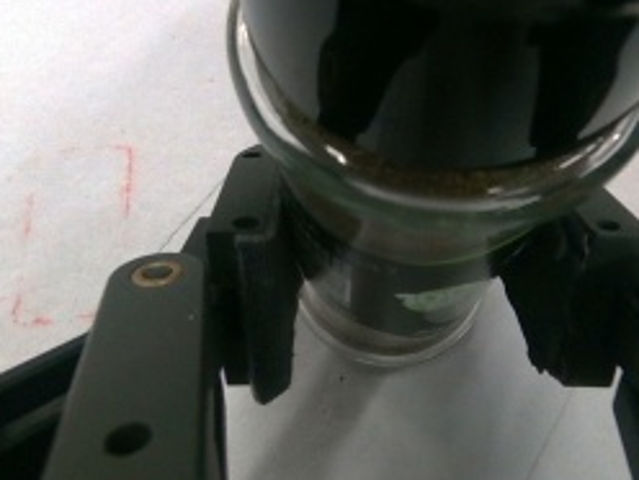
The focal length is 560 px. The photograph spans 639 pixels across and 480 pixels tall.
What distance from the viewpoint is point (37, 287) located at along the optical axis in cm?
12.8

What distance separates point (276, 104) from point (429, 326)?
0.05 meters

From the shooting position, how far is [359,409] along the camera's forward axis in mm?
115

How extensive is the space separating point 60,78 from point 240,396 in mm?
95

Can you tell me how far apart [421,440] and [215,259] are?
0.220 feet

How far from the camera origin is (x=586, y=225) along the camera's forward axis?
0.06 m

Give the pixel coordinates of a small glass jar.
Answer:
(392, 305)

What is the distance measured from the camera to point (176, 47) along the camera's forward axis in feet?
0.50

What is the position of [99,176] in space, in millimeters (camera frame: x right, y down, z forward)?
(-52, -15, 138)

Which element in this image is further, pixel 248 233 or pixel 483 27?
pixel 248 233

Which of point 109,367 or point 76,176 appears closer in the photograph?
point 109,367

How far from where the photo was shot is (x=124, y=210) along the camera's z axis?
13.5cm

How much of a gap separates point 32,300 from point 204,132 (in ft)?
0.18

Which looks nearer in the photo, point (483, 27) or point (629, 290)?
point (483, 27)

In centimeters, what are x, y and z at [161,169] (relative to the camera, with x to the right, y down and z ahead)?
(-3.8, -1.7, 13.8)

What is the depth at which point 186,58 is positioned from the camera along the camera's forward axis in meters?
0.15

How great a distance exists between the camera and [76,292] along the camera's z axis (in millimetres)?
127

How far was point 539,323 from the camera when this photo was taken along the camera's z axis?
0.07 metres
